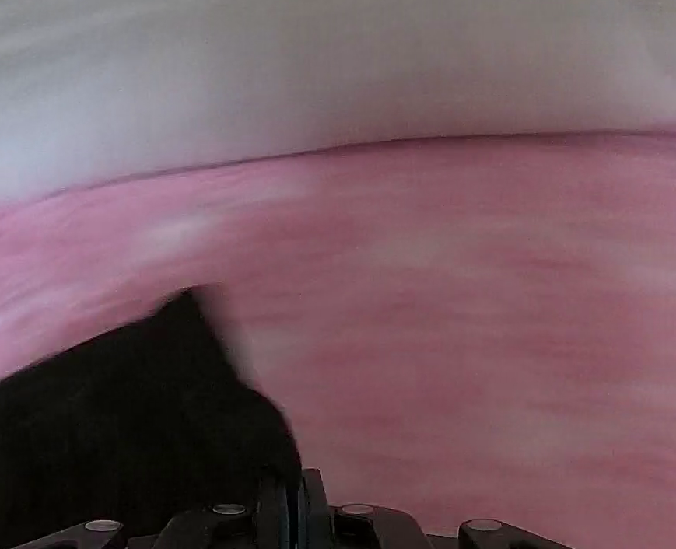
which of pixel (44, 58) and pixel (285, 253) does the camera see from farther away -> pixel (44, 58)
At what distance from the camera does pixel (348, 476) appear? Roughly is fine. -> ~298 mm
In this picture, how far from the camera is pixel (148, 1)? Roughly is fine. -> ~544 mm
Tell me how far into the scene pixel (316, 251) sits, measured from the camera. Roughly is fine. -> ~409 mm
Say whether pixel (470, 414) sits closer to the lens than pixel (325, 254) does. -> yep
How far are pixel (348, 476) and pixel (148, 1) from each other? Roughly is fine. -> ~511 mm
